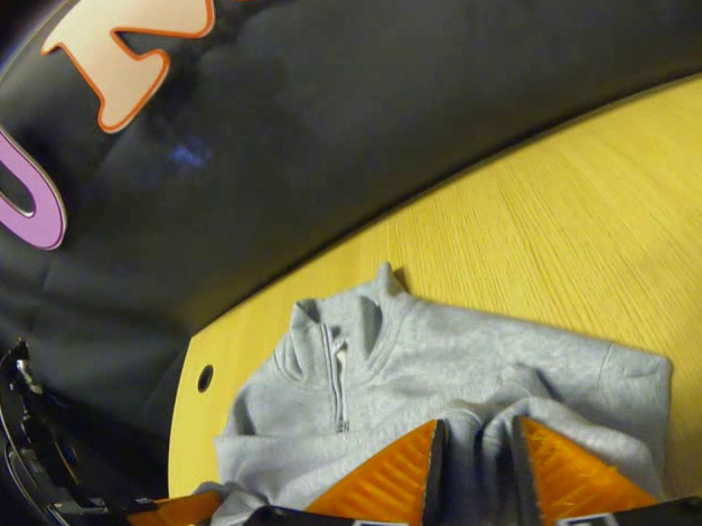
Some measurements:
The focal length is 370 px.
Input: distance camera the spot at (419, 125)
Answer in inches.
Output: 13.2 in.
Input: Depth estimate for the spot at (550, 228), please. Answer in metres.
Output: 0.261 m.
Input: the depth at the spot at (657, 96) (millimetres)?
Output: 261 mm.
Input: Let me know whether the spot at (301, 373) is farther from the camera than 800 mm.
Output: No.
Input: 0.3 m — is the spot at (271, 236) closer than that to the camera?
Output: No.
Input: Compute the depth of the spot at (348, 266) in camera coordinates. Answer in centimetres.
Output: 43.2 cm.
